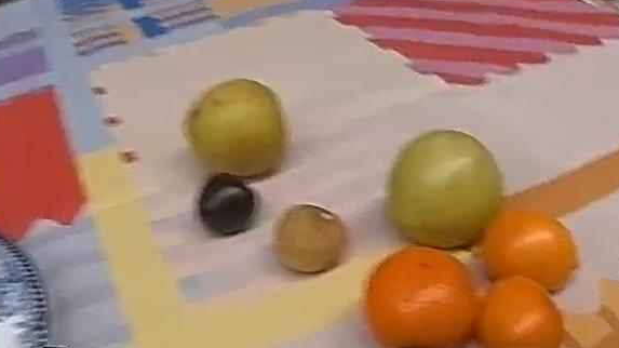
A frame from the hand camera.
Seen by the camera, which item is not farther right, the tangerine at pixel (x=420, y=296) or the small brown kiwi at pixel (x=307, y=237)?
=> the small brown kiwi
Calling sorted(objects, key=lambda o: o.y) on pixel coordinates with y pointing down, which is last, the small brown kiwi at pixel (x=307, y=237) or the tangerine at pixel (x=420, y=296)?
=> the tangerine
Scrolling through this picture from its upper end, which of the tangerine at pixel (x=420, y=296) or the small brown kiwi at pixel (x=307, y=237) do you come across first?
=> the small brown kiwi
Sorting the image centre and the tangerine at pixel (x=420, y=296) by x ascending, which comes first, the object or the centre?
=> the centre
